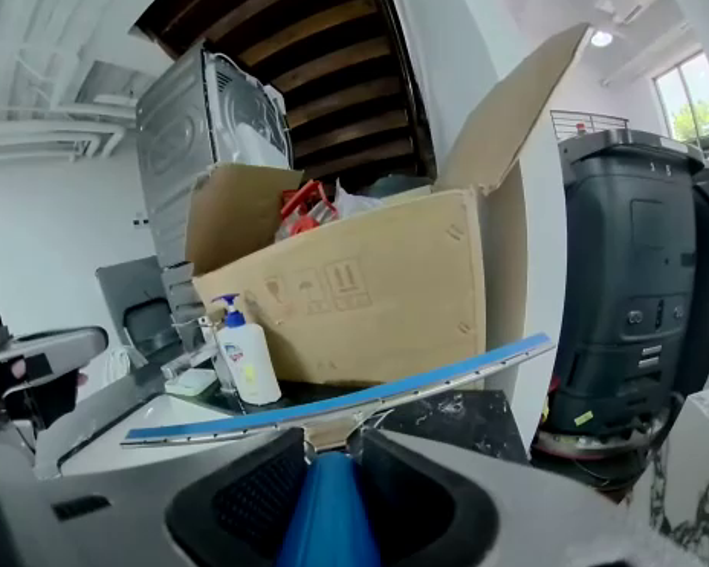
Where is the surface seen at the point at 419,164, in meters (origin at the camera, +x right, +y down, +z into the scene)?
(0.576, -1.058, 1.952)

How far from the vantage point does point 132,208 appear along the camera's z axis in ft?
4.80

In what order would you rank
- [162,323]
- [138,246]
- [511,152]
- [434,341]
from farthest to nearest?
[162,323] → [138,246] → [434,341] → [511,152]

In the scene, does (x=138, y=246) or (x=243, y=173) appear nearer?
(x=243, y=173)

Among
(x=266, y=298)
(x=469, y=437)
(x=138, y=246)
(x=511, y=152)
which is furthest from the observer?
(x=138, y=246)

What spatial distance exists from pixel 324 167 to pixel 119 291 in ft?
6.82

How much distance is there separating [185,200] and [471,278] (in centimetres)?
89.9

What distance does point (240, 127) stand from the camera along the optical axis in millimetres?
725

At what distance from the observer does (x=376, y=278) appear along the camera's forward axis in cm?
29.2

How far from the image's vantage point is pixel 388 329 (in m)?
0.32

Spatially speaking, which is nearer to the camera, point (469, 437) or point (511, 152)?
point (511, 152)

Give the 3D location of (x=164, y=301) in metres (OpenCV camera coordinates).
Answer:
(-1.817, 0.122, 1.795)

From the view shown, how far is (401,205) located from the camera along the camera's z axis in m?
0.25

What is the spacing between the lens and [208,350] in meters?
0.37

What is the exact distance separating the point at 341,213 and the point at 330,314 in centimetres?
18.8

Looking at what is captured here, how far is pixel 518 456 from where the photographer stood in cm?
19.0

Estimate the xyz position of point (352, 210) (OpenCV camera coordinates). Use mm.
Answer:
(-3, -134, 420)

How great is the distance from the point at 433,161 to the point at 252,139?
1683mm

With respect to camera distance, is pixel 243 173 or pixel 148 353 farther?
pixel 148 353

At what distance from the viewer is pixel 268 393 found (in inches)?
13.82

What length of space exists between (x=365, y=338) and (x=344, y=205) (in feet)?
0.79

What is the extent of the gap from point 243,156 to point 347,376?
833 mm

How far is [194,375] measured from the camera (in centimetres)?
44.8
